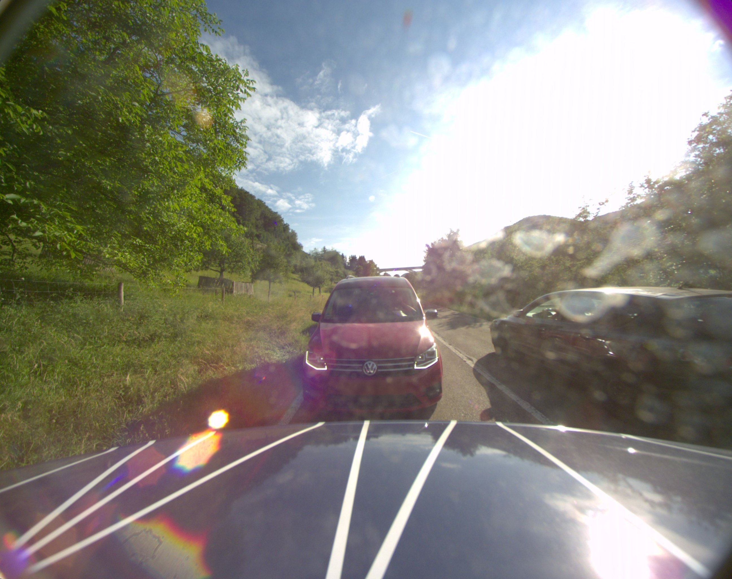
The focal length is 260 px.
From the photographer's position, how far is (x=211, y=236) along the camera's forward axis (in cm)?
916

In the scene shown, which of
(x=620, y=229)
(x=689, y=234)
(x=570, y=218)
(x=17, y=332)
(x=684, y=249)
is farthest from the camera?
(x=570, y=218)

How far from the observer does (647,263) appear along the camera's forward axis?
285 inches

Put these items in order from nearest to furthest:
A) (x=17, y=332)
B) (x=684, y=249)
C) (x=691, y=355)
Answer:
(x=691, y=355), (x=17, y=332), (x=684, y=249)

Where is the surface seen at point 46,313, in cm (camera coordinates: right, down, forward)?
(-670, 43, 537)

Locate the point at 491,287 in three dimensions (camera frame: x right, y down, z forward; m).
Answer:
(7.68, -0.31, 15.90)

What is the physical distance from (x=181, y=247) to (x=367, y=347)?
25.1ft

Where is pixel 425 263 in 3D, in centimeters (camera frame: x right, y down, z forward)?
(738, -371, 3290)

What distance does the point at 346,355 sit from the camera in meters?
3.02

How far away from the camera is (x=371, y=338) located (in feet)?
11.1

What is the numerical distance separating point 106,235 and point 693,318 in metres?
11.7

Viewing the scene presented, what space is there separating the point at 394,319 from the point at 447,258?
28.7 meters

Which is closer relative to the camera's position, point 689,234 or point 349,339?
point 349,339

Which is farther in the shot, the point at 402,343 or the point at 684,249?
the point at 684,249

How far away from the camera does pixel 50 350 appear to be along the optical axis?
12.4ft

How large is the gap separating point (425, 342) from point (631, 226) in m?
9.05

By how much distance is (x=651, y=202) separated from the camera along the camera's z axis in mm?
7660

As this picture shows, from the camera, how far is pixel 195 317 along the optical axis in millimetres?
7765

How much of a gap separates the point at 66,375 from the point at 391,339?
488cm

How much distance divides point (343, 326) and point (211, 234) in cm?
767

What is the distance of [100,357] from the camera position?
4.52 meters

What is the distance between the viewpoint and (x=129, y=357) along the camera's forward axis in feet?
16.3
